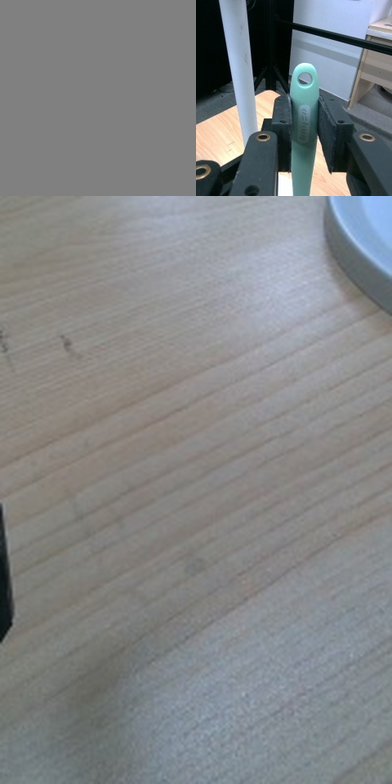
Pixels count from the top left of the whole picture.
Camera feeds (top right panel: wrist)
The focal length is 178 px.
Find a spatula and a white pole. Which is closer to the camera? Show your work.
Spatula: pixel (304, 118), depth ≈ 10.7 cm
White pole: pixel (239, 65), depth ≈ 15.2 cm
Compare the depths: 10.7 < 15.2
Closer to the camera: spatula
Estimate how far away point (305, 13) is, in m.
1.591
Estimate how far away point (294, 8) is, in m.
1.653
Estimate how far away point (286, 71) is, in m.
1.731
